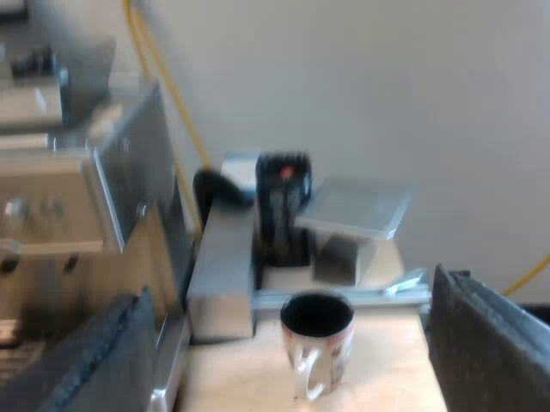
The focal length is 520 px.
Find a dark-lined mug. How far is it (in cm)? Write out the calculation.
Position in the image: (316, 339)
Edges: (284, 346), (351, 346)
Size in pixels = 351 - 284 = 67 px
Physical size: about 7.1 cm
Depth = focal length * physical size / size in pixels = 520 * 7.1 / 67 = 55.1 cm
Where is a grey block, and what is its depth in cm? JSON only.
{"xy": [225, 275], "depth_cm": 68.3}
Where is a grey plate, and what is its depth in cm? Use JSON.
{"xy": [357, 206], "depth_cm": 74.9}
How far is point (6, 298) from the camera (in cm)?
64.5
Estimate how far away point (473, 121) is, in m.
1.13
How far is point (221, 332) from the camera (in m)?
0.68
